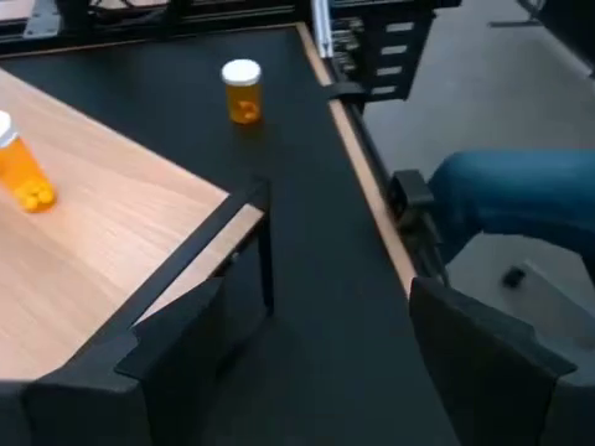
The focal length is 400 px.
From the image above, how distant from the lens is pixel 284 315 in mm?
371

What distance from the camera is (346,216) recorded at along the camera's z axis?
0.444 m

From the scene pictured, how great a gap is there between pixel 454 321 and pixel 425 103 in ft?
6.467

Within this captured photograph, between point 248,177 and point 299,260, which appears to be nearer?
point 299,260

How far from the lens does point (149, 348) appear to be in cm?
6.6

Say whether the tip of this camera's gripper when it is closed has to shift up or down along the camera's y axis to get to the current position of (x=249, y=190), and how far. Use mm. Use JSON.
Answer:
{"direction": "up", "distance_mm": 39}

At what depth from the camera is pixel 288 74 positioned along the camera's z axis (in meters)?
0.596

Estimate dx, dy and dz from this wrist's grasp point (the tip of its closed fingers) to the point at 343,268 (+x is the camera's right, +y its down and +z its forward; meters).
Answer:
(0.041, 0.025, 0.295)

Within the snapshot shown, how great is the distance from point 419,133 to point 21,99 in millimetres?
1652

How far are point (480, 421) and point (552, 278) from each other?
152.5 cm

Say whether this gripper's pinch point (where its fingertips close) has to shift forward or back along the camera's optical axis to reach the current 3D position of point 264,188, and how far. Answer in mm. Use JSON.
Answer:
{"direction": "forward", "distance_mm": 123}

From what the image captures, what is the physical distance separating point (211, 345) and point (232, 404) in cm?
26.4

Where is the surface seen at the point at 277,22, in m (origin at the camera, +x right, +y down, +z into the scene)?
(-0.036, -0.339, 0.679)

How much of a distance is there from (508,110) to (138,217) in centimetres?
201.5

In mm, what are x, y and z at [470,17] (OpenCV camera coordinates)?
(1001, -1192, 2371)

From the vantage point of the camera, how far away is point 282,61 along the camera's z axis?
2.023 feet

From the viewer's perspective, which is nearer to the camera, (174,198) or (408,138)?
(174,198)

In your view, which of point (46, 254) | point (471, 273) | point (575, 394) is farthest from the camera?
point (471, 273)

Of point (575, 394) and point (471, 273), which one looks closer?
point (575, 394)

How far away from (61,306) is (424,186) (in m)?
0.330

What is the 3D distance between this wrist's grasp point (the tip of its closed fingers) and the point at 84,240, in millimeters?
186

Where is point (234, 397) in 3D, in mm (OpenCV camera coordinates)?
(-52, 144, 327)

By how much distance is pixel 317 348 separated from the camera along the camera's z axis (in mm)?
354

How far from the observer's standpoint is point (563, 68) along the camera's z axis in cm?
209.7

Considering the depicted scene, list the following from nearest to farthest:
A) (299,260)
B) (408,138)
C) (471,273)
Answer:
(299,260) → (471,273) → (408,138)

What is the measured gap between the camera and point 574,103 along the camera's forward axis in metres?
1.924

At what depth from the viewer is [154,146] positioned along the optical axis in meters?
0.497
